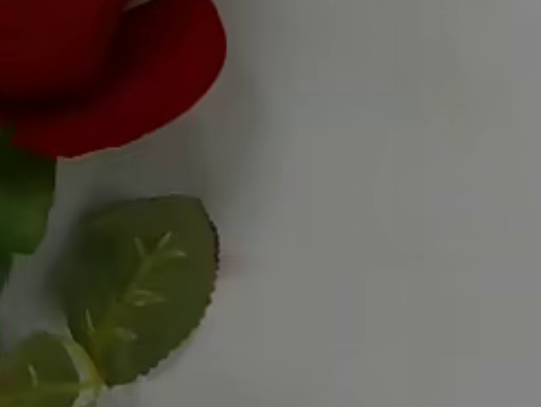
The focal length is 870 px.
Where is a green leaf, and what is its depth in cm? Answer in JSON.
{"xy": [130, 291], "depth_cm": 17.0}
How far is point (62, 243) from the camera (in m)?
0.200
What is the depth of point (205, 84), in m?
0.161
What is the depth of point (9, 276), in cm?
20.3
